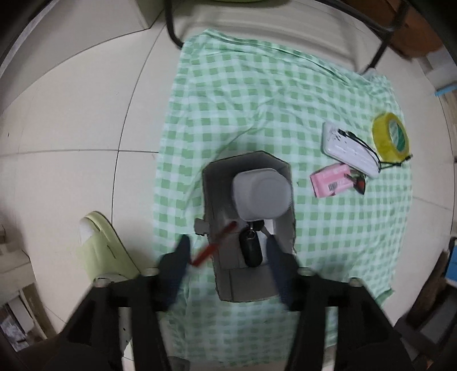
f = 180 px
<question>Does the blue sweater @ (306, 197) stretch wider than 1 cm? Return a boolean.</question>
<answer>I can't find the blue sweater in this picture.</answer>
<question>Is the breadth of the black key fob @ (251, 251) smaller than 1.7 cm? Return a boolean.</question>
<answer>false</answer>
